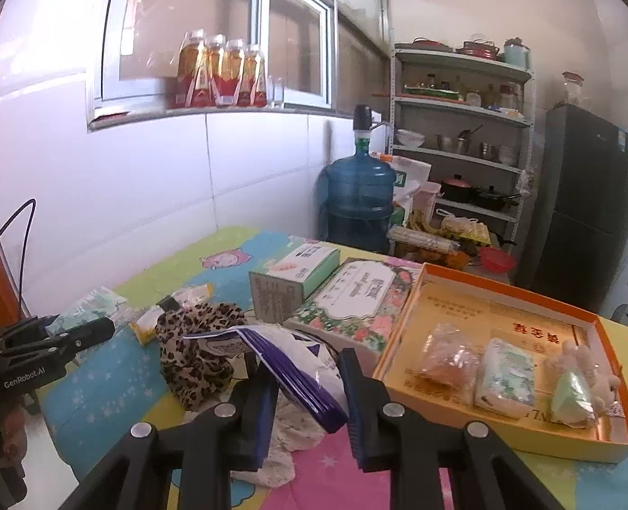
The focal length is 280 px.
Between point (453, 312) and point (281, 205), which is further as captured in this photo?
point (281, 205)

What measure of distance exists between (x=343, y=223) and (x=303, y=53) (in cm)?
75.7

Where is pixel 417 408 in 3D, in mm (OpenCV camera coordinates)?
(79, 114, 179)

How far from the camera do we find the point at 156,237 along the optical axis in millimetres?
475

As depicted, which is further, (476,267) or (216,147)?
(476,267)

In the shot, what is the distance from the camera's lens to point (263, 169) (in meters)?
0.738

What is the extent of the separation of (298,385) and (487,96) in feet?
7.768

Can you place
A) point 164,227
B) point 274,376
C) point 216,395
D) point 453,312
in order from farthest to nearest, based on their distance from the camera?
point 164,227
point 453,312
point 216,395
point 274,376

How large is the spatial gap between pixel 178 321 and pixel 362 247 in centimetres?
91.6

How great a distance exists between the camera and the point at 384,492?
136 mm

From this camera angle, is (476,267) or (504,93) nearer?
(476,267)

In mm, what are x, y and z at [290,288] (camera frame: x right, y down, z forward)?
(-22, 33, 270)

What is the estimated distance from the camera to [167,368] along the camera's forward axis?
20.2cm

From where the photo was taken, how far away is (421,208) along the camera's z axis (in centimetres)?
139.3

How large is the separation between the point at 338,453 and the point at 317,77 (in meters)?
1.337

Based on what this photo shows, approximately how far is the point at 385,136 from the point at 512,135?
1036 mm

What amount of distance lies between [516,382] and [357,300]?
0.559 ft

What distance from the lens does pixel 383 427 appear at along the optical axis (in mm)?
69

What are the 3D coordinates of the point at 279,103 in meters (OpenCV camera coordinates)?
(-0.098, -0.452, 0.742)

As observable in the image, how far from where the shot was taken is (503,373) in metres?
0.192

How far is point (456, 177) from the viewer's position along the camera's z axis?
1.857 metres

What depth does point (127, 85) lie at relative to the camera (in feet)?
1.283

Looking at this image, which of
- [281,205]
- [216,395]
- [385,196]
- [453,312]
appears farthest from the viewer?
[385,196]
